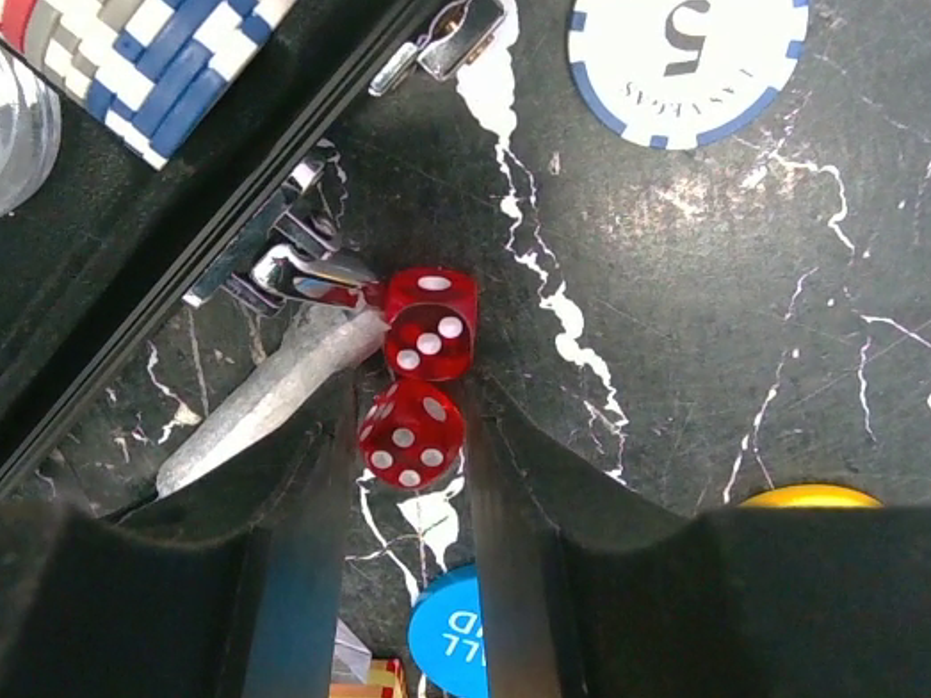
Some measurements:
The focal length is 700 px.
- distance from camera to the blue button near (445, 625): 7.2 inches.
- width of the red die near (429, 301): 0.6 inches.
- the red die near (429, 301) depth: 5.2 inches.
